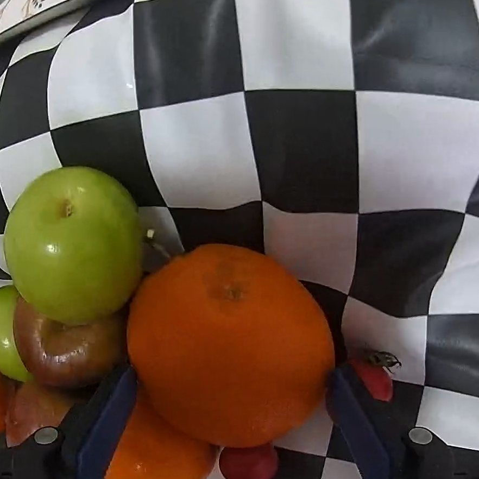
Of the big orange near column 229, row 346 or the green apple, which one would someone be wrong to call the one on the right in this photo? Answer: The green apple.
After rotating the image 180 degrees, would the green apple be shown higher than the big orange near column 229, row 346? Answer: No.
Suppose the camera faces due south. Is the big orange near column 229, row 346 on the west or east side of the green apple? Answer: West.
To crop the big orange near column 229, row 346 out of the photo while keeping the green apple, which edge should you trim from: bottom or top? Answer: Bottom.
